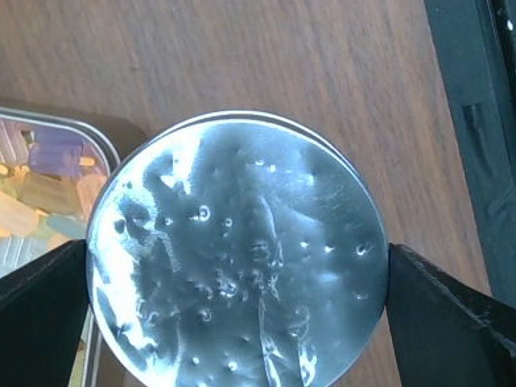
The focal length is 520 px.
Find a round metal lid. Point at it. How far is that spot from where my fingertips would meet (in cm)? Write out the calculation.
Where the fingertips would meet: pixel (237, 254), depth ≈ 14.8 cm
Round metal lid: pixel (238, 238), depth ≈ 12.8 cm
Forward = object depth − fingertip depth = 12.8 − 14.8 = -2.0 cm
Right of the fingertips ≈ 0.1 cm
Down from the fingertips ≈ -0.7 cm
Straight-line distance = √(forward² + right² + down²) = √((-2.0)² + 0.1² + (-0.7)²) = 2.1 cm
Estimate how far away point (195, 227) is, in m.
0.127
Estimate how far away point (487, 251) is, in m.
0.265
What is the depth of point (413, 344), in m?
0.117
